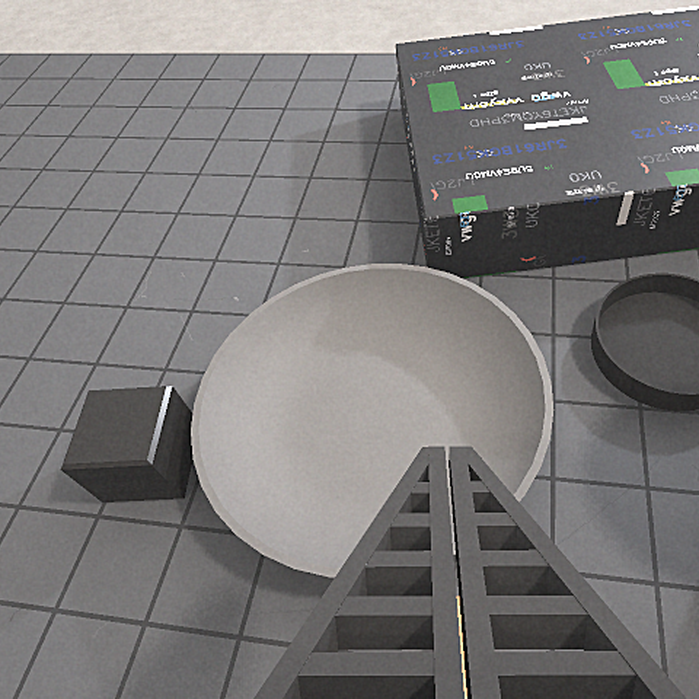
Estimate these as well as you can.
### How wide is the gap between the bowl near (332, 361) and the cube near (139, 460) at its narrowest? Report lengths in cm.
0.7

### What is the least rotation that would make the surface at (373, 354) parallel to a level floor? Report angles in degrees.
2

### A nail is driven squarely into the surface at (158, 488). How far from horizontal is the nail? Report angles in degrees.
0

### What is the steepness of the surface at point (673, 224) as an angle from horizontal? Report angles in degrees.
90

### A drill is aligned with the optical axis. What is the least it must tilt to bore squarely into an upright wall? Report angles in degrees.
52

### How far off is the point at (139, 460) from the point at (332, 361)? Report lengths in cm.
8.9

